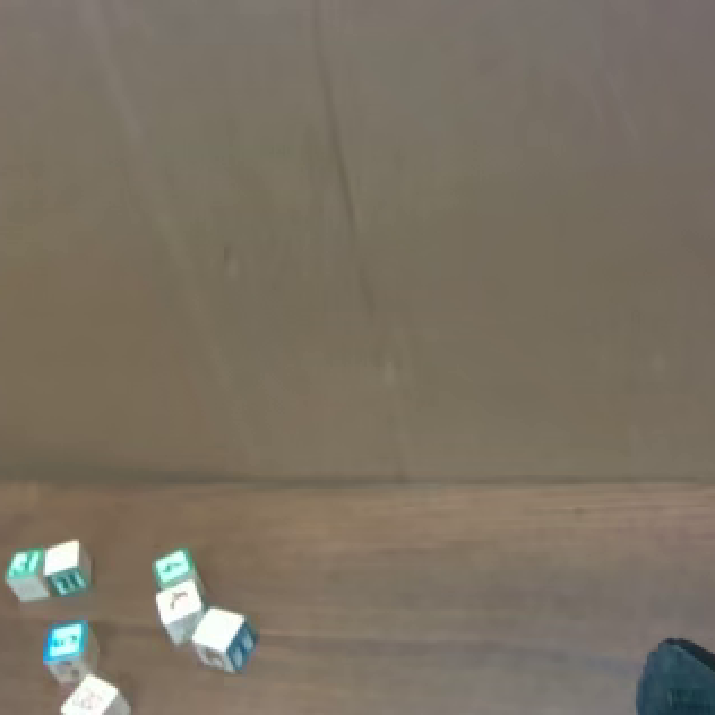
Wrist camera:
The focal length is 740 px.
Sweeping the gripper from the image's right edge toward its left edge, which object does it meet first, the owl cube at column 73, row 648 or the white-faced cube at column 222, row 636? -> The white-faced cube.
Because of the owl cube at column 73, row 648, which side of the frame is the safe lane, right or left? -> Right.
